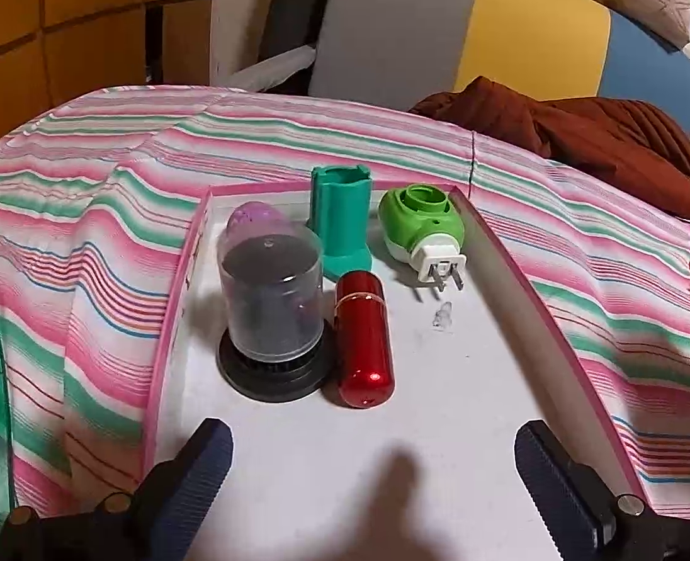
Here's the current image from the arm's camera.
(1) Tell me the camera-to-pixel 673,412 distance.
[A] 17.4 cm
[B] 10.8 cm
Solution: [A] 17.4 cm
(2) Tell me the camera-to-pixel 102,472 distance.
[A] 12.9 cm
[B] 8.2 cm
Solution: [A] 12.9 cm
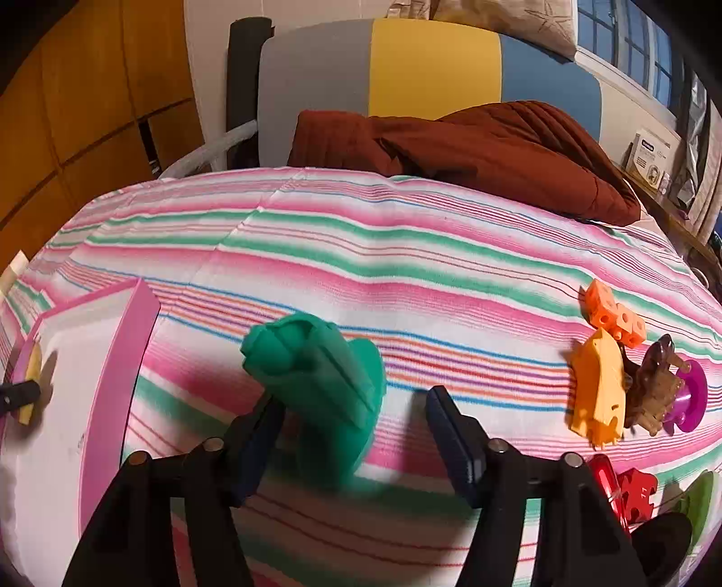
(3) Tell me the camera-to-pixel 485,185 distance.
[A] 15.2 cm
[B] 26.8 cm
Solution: [B] 26.8 cm
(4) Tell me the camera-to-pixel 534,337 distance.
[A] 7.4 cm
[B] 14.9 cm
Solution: [B] 14.9 cm
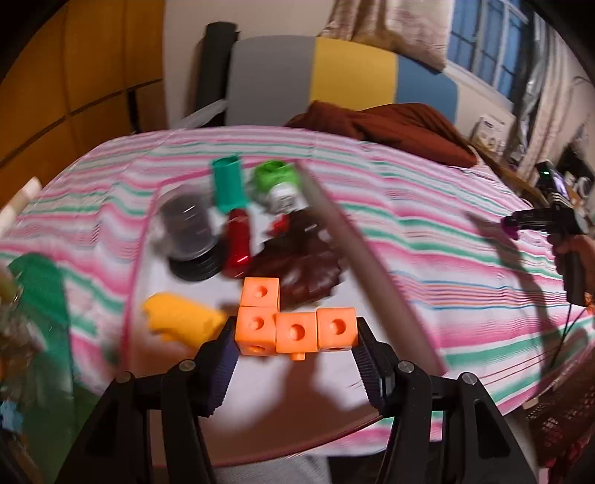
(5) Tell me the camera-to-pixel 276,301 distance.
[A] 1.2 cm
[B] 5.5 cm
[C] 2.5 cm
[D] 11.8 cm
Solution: [D] 11.8 cm
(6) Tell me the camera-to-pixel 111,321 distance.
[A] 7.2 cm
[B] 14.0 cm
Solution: [B] 14.0 cm
